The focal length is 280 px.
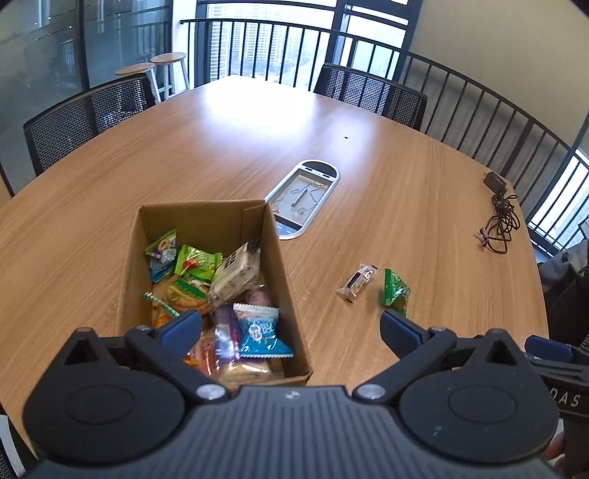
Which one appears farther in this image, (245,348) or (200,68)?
(200,68)

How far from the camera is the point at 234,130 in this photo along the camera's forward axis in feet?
2.04

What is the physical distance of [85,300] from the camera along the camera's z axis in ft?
0.95

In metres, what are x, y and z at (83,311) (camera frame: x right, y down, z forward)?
(-0.273, 0.083, 0.279)

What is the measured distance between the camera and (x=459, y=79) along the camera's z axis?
44.46 inches

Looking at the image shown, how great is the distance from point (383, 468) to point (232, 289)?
0.25 m

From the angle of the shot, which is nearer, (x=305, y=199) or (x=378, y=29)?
(x=305, y=199)

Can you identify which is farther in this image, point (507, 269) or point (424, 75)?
point (424, 75)

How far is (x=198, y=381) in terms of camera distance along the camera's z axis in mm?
64

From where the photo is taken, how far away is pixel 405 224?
0.48 metres

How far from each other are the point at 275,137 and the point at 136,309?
1.695 ft

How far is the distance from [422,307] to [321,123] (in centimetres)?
56.8

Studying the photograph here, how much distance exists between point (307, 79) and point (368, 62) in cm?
45.9

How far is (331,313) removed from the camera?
0.34 metres

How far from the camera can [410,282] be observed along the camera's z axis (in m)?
0.39

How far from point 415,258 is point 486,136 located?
1456 mm

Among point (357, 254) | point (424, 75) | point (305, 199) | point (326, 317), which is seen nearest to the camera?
point (326, 317)

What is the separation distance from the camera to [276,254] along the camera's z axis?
27.4 cm

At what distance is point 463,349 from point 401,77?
1.75 m

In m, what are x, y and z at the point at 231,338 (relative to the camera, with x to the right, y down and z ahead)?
(-0.053, 0.080, 0.231)

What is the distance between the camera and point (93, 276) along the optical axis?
315 millimetres

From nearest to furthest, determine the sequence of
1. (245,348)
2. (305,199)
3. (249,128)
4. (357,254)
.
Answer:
1. (245,348)
2. (357,254)
3. (305,199)
4. (249,128)

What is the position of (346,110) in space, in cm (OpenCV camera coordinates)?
(18.3, -45.6, 81.9)
